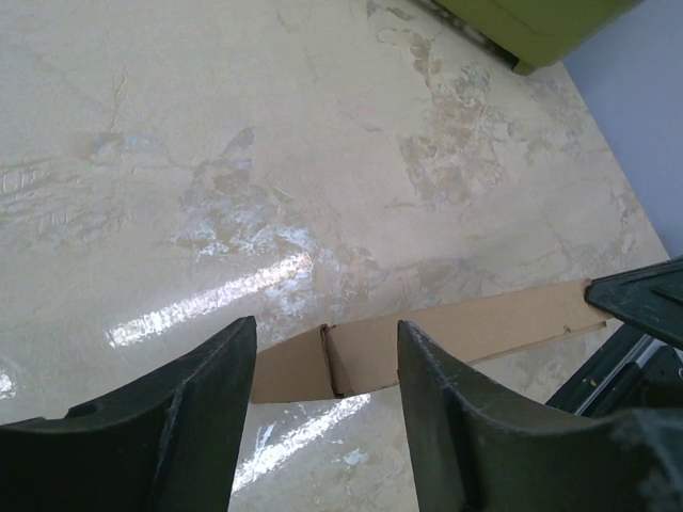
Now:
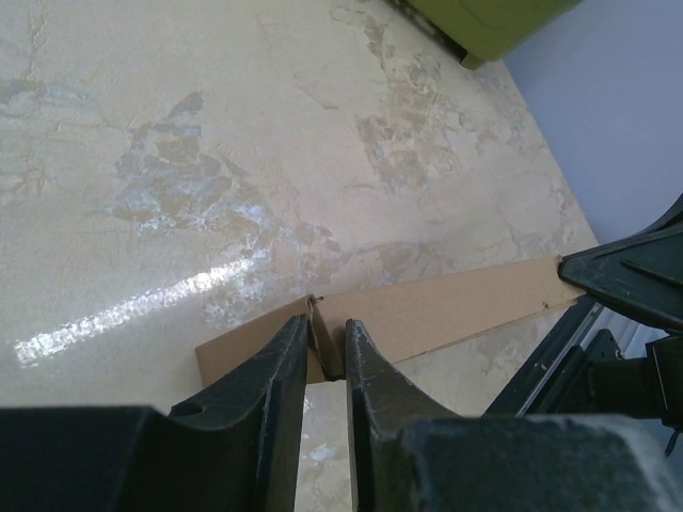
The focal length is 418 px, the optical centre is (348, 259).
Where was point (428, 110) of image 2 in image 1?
[474, 123]
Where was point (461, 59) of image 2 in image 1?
[513, 66]
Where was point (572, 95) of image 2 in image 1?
[639, 94]
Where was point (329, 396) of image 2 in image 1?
[364, 406]
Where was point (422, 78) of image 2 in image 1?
[469, 90]
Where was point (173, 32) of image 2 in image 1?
[229, 74]
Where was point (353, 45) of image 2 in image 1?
[398, 65]
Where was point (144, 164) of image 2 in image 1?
[202, 198]
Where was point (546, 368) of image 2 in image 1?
[597, 384]
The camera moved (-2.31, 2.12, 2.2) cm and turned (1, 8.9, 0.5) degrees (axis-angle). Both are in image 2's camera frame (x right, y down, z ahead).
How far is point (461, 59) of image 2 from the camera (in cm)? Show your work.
Match in image 1: (513, 66)
Lens distortion: small
Corrected for the turn = (513, 66) rotated by (-1, -8.9, -0.5) degrees = (439, 82)
Parallax in y = 82 − 59 = 23 px
Pixels from centre = 82 − 259 = -177 px
Depth = (focal length × move down − pixels from centre × move ahead) ÷ parallax = (418 × 2.12 − (-177) × 2.2) ÷ 23 = (886.16 − (-389.4)) ÷ 23 = 1275.56 ÷ 23 = 55.5 cm
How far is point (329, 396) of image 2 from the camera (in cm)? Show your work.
Match in image 1: (364, 406)
Lens distortion: small
Corrected for the turn = (364, 406) rotated by (-1, -8.9, -0.5) degrees = (300, 415)
Parallax in x = 300 − 329 = -29 px
Pixels from centre = 300 − 348 = -48 px
Depth = (focal length × move right − pixels from centre × move ahead) ÷ parallax = (418 × (-2.31) − (-48) × 2.2) ÷ (-29) = (-965.58 − (-105.6)) ÷ (-29) = -859.98 ÷ (-29) = 29.7 cm
